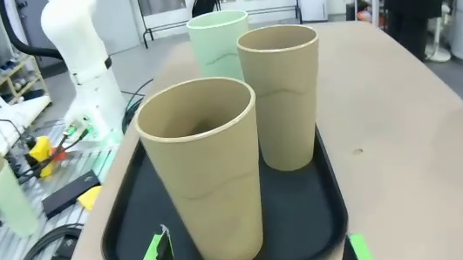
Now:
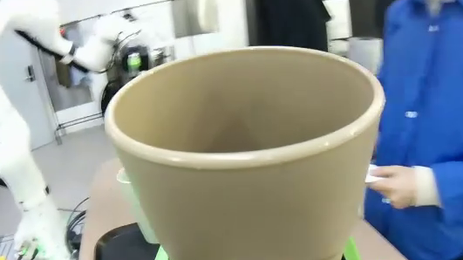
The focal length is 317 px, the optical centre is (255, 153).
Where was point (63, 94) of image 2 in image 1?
out of view
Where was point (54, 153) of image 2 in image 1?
[138, 54]
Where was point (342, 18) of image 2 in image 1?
out of view
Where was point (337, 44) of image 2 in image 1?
out of view
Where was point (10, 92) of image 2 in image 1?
out of view
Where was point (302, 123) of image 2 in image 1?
out of view
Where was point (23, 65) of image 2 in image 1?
out of view
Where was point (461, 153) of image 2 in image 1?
out of view
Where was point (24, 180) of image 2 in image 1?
[80, 47]
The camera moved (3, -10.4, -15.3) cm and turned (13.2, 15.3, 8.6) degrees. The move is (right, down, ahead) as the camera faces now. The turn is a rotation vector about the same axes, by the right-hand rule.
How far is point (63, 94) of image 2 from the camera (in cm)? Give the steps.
Same point in image 1: out of view, so can't triangulate
Estimated depth ≈ 356.4 cm
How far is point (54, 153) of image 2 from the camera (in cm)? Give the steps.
Same point in image 1: (138, 54)
Lens distortion: too large to triangulate
Estimated depth ≈ 333.0 cm
